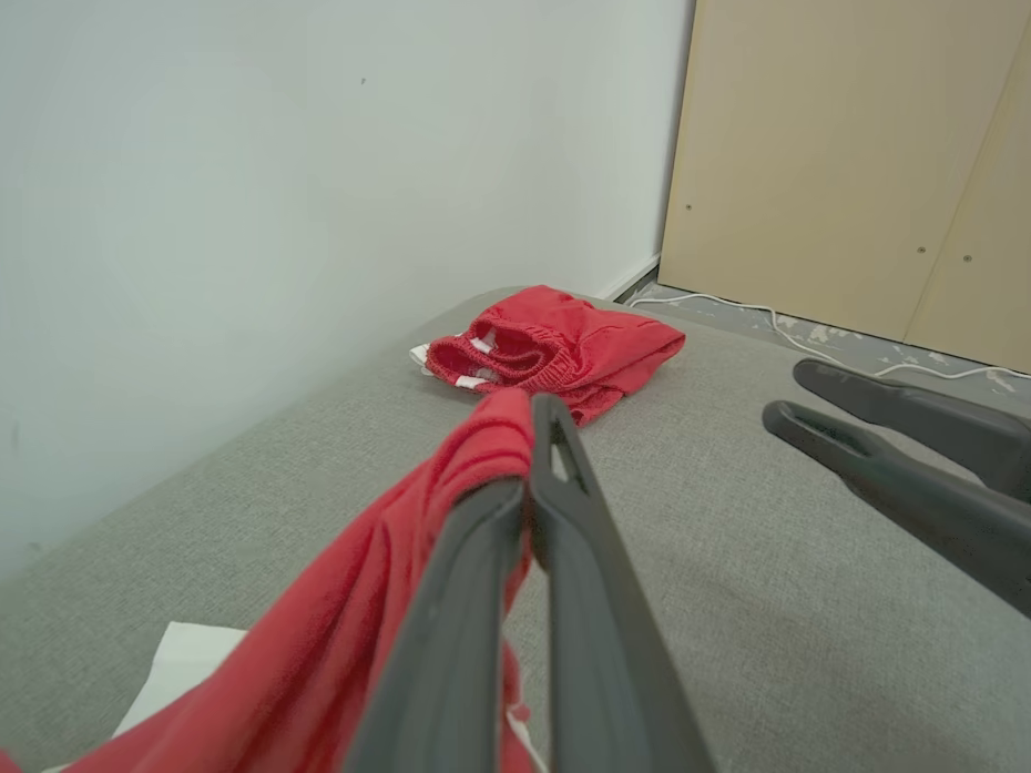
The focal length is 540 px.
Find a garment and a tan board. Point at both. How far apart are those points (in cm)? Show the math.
Garment: at (547, 344), depth ≈ 38.1 cm
Tan board: at (847, 64), depth ≈ 100.2 cm
Gap across the image ≈ 82.9 cm
Depth gap = 100.2 - 38.1 = 62.1 cm
Straight-line distance = √(gap across the image² + depth gap²) = √(82.9² + 62.1²) = 103.6 cm
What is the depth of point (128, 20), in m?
0.360
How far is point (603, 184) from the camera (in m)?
1.053
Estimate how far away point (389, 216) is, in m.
0.613
